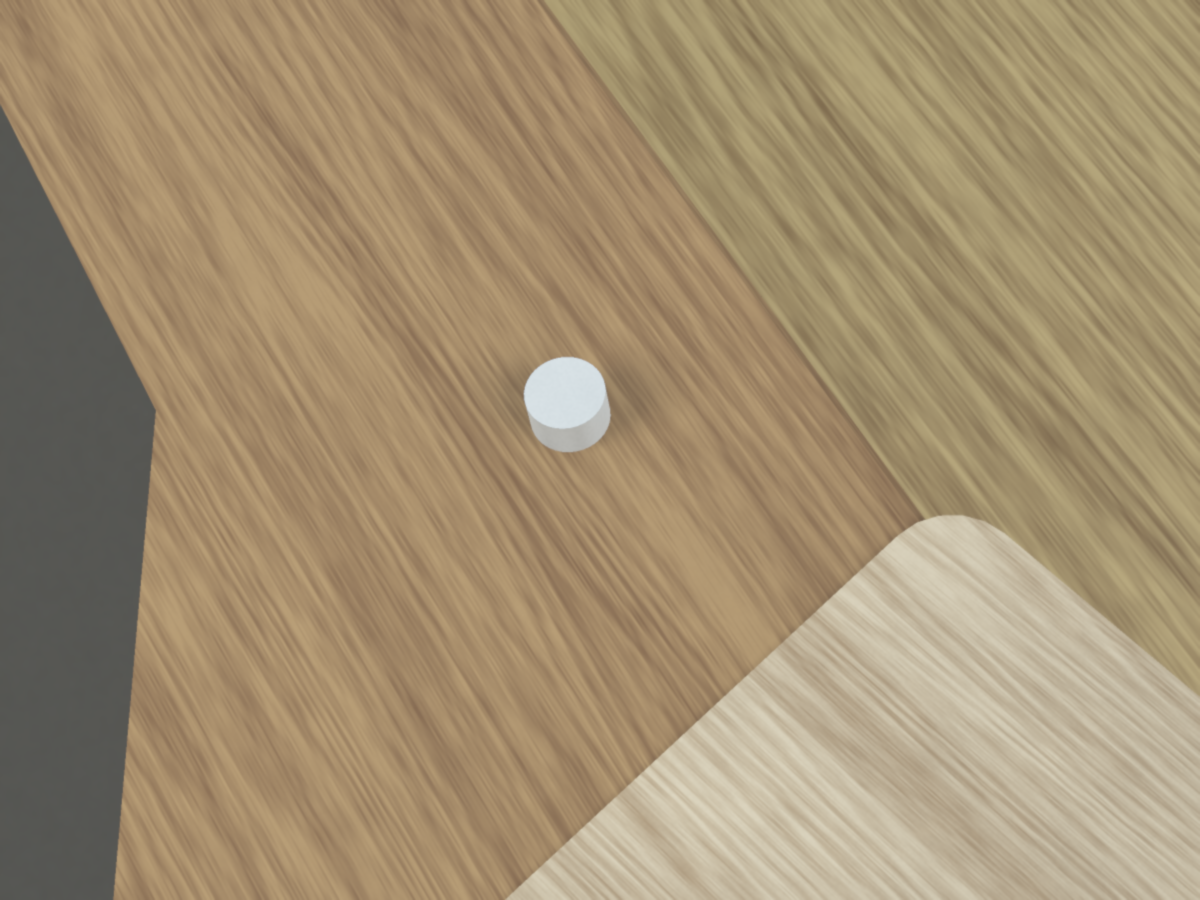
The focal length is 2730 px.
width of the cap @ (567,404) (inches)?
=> 0.7 in.
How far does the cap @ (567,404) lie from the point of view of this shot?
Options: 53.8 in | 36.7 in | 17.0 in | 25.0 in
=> 25.0 in
